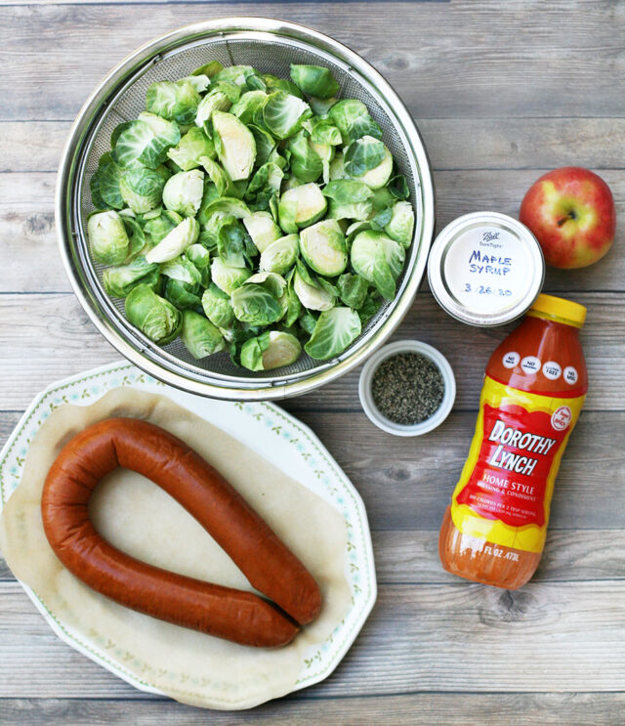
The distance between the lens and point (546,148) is 76.6 centimetres.
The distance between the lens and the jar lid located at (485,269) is 69.6 centimetres.
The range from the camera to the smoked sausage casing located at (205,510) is 73.0 centimetres.
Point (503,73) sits 76.8 centimetres from the camera.
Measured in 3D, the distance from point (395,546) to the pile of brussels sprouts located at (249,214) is 28.3 centimetres.
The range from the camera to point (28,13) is 76.5 centimetres.
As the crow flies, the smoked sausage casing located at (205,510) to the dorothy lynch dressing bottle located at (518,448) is 23.3 centimetres.
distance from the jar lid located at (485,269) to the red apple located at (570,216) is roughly 8.5 centimetres
